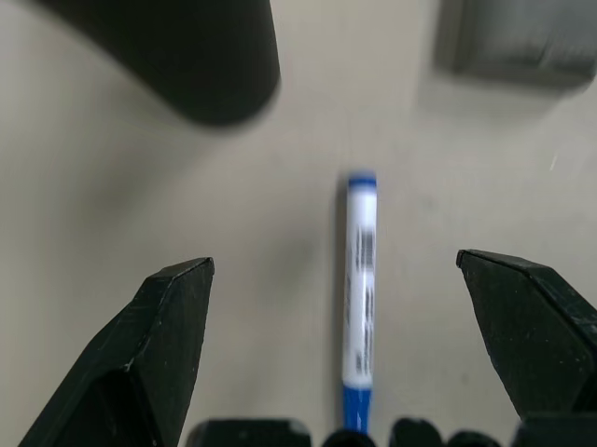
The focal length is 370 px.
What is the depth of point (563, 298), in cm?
6.8
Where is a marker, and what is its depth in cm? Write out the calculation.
Location: (361, 207)
Endpoints: (344, 302), (373, 303)
Apparent size = sqrt((373 - 344)**2 + (303 - 302)**2) = 29 px
Physical size ~ 1.3 cm
Depth = focal length * physical size / apparent size = 370 * 1.3 / 29 = 16.6 cm
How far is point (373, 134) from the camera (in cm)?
18.2
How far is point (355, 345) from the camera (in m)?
0.167
